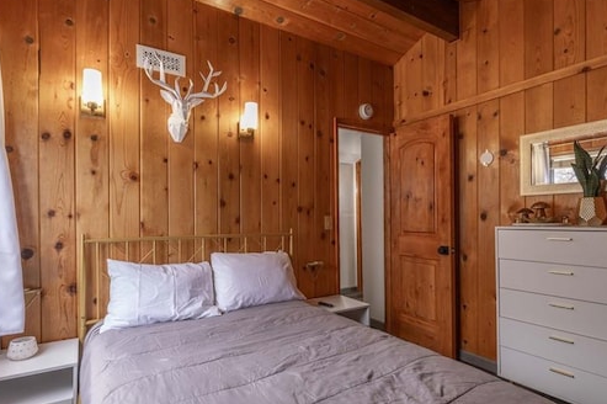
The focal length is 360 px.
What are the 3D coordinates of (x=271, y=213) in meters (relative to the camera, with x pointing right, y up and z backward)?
(-0.26, -0.10, -2.85)

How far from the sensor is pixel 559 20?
2533 millimetres

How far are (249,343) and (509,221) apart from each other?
214 centimetres

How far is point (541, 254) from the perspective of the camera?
7.17 feet

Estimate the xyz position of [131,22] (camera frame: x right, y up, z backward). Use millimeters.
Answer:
(-1116, 1148, -2391)

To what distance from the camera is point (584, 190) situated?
2236mm

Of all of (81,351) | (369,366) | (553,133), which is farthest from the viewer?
(553,133)

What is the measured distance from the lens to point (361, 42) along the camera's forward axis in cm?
325

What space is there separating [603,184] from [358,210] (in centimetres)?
338

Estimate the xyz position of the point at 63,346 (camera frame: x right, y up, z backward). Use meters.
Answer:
(-1.34, -0.81, -1.94)

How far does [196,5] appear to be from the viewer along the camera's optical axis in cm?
264

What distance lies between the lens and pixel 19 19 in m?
2.07

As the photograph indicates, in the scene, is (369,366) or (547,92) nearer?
(369,366)

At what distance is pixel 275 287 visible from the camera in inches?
92.1

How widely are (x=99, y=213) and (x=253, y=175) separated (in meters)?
1.08

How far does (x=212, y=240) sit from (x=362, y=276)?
2101 mm

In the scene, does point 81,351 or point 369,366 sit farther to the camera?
point 81,351

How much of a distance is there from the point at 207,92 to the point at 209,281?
1293 millimetres

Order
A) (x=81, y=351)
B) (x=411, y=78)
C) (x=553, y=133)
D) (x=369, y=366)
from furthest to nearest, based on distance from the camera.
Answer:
(x=411, y=78) → (x=553, y=133) → (x=81, y=351) → (x=369, y=366)

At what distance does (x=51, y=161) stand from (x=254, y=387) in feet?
5.93

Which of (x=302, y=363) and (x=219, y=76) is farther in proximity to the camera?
(x=219, y=76)

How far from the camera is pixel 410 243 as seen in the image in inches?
130

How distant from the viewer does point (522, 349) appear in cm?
224
